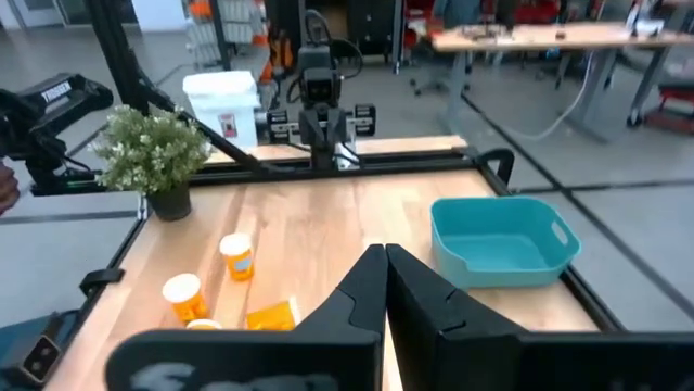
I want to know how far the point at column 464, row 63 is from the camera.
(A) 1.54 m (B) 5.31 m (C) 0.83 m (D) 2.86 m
D
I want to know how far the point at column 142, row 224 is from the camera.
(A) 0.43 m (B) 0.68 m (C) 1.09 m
B
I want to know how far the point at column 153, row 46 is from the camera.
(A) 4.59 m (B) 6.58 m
A
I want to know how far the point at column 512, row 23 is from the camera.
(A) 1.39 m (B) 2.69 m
B
